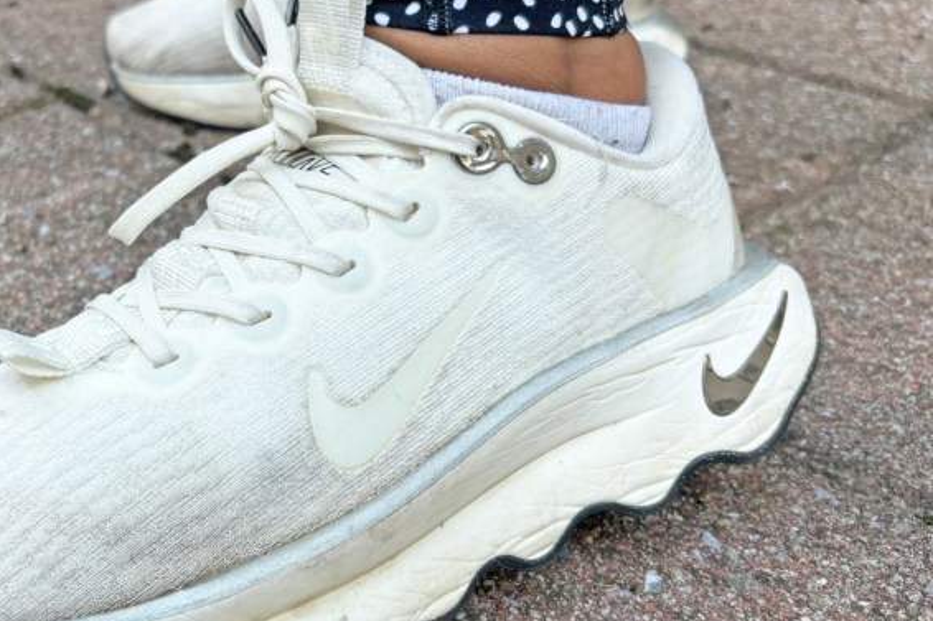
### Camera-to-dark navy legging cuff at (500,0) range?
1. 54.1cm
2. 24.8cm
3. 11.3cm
1

